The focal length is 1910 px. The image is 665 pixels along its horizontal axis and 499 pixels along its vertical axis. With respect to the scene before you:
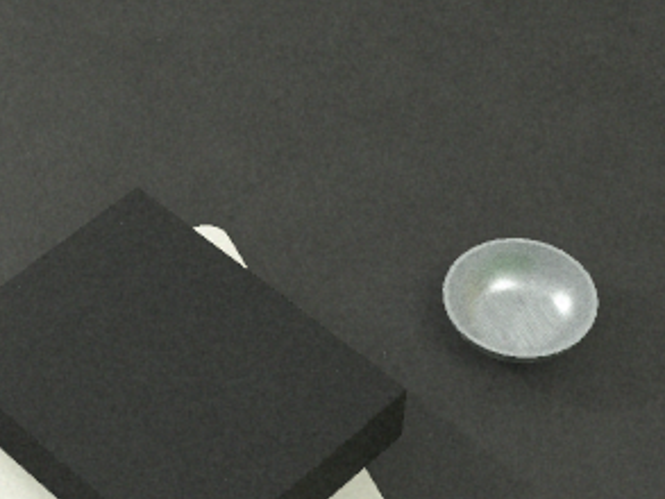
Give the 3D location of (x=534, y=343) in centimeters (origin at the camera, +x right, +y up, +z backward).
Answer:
(12.5, -5.9, -120.1)

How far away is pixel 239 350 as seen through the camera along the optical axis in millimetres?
1131

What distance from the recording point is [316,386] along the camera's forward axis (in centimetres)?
111.6

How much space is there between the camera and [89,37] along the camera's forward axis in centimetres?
137.2

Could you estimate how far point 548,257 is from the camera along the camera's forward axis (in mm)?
1222

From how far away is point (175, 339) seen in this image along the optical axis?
113.5 centimetres

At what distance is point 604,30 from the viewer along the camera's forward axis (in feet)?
4.57

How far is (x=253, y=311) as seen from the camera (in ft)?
3.77

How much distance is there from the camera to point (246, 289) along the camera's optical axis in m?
1.16

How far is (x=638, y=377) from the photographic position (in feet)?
3.91
